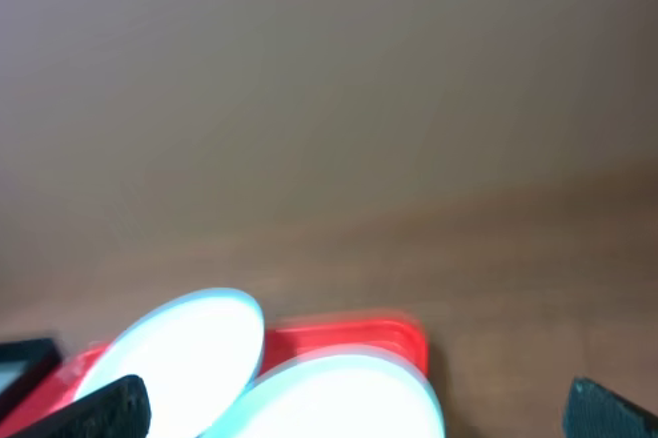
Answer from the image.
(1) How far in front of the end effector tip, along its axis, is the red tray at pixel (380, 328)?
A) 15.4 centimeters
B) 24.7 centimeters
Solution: B
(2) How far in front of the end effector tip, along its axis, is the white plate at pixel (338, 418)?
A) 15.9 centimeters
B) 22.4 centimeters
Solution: A
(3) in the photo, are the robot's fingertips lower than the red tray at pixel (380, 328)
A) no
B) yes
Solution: B
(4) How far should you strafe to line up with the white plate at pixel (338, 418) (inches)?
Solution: Left by 0.6 inches.
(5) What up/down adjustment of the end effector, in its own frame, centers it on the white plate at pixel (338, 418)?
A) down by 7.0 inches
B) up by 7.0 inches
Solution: A
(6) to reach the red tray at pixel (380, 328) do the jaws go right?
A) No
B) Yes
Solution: B
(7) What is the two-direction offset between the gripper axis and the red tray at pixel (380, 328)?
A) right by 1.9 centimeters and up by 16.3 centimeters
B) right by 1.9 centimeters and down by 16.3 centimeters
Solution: B
